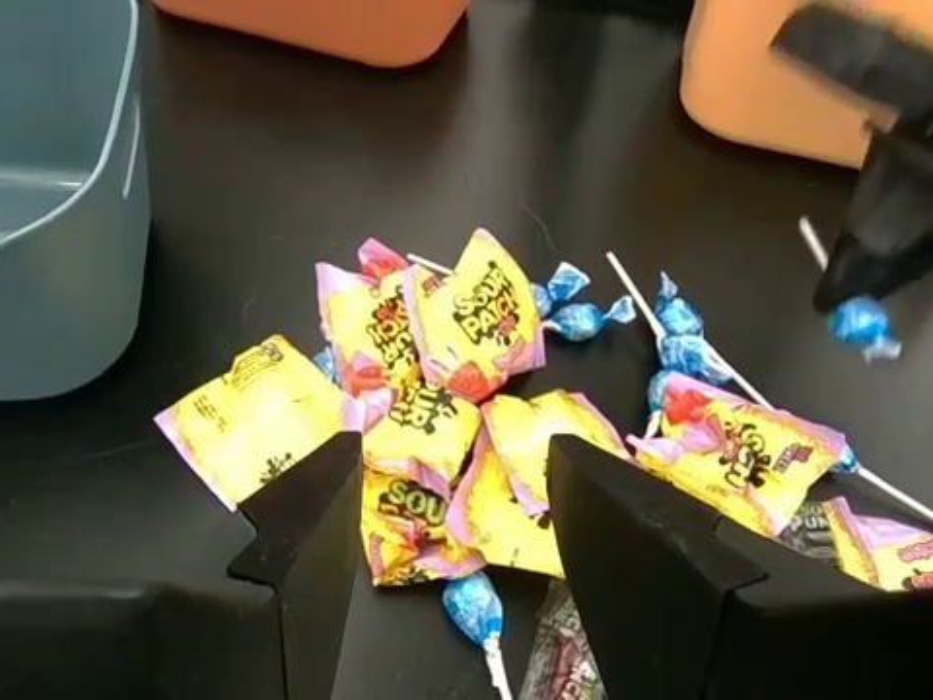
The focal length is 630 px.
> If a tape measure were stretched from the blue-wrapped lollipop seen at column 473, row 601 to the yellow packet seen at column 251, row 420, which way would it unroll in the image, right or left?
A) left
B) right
A
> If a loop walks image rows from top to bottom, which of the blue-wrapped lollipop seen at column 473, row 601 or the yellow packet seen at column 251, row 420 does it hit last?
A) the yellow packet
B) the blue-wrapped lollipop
B
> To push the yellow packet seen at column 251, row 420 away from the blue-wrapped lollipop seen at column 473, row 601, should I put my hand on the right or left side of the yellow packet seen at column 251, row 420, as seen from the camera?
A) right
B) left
A
